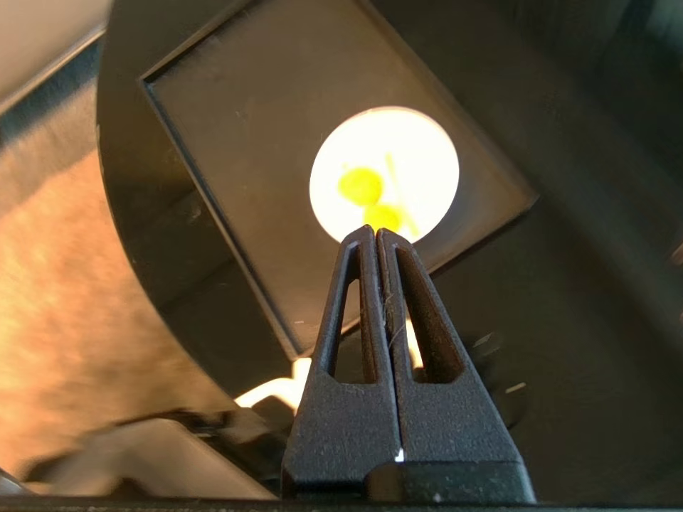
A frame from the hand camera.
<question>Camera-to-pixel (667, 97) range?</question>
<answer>around 38.6 cm</answer>
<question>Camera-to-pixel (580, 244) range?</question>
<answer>around 37.8 cm</answer>
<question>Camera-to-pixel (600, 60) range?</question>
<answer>around 40.8 cm</answer>
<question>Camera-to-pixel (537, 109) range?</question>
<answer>around 41.2 cm</answer>
